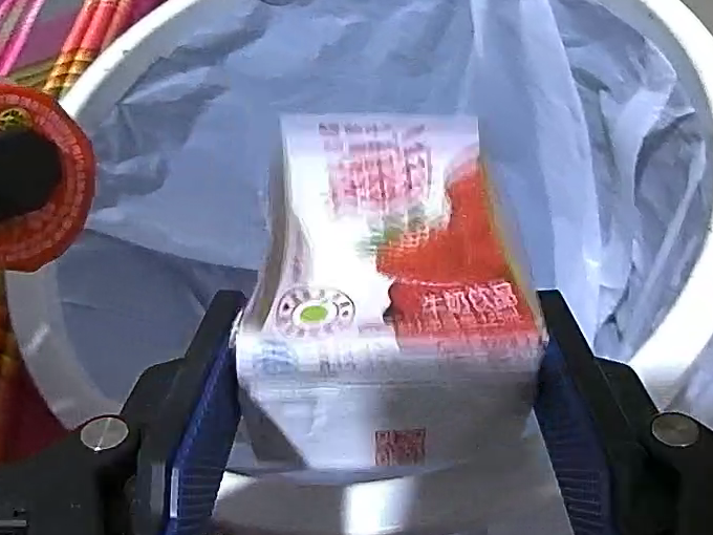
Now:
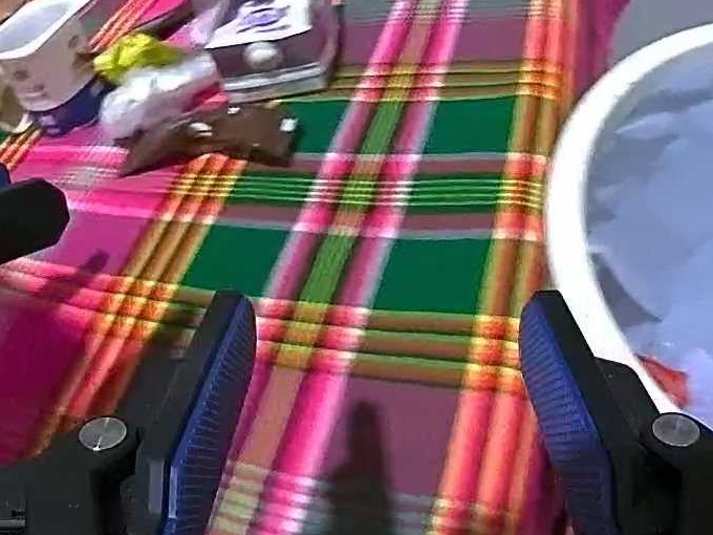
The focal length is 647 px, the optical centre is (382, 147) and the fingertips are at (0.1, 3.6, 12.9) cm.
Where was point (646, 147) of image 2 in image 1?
[178, 108]
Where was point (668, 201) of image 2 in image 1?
[234, 154]
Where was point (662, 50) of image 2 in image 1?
[171, 9]
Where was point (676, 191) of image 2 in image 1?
[245, 142]
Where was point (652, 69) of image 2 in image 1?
[158, 28]
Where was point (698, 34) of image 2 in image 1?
out of view
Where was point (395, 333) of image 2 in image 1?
out of view
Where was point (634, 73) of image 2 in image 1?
[137, 38]
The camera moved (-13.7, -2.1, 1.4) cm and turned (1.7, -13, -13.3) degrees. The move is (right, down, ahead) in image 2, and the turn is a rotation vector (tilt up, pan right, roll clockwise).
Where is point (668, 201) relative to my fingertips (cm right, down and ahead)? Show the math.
In image 1: (234, 154)
Lens distortion: too large to triangulate
Depth ≈ 29.0 cm
Right of the camera ≈ 13.8 cm
Down from the camera ≈ 2.6 cm
Offset = (right, down, depth) − fingertips = (13.8, 2.6, 29.0) − (0.1, 3.6, 12.9) = (13.7, -1.0, 16.1) cm
Between the fingers? no
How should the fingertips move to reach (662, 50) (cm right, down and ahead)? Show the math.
In image 1: (171, 9)
Lens distortion: too large to triangulate
Depth ≈ 26.3 cm
Right of the camera ≈ 12.3 cm
Down from the camera ≈ -4.2 cm
Offset = (right, down, depth) − fingertips = (12.3, -4.2, 26.3) − (0.1, 3.6, 12.9) = (12.2, -7.8, 13.4) cm
Between the fingers? no
